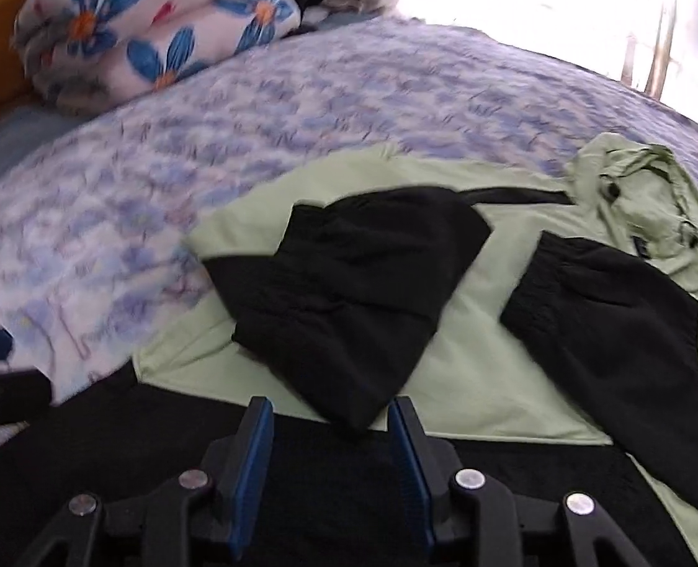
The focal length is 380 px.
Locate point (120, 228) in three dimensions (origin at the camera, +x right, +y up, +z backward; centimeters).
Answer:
(-21.1, 5.5, -30.7)

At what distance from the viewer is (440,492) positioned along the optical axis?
70mm

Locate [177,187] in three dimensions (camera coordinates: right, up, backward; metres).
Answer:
(-0.174, 0.102, -0.355)

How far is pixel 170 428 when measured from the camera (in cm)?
17.2

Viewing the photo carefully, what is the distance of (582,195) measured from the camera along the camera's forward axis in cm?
33.8

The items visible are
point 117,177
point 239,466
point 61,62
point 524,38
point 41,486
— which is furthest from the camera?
point 524,38

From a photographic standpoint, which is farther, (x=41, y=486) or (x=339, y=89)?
(x=339, y=89)

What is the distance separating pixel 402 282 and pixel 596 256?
187 mm

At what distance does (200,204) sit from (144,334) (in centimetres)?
14.9

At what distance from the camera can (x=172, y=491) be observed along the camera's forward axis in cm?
6.5

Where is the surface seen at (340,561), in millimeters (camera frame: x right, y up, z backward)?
(-2, -122, -135)

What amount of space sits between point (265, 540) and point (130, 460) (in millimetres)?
80

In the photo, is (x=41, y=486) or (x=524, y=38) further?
(x=524, y=38)

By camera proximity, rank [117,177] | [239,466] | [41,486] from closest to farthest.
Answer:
[239,466]
[41,486]
[117,177]

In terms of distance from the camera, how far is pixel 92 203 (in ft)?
1.115

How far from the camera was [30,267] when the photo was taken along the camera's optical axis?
0.259 m

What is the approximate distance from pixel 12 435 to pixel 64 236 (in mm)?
224

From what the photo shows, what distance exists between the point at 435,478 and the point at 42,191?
527mm

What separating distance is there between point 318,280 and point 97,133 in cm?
52.3

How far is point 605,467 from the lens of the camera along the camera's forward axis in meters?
0.168

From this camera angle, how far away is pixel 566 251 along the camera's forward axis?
274 millimetres

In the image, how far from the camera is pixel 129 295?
252mm

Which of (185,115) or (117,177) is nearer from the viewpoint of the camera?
(117,177)
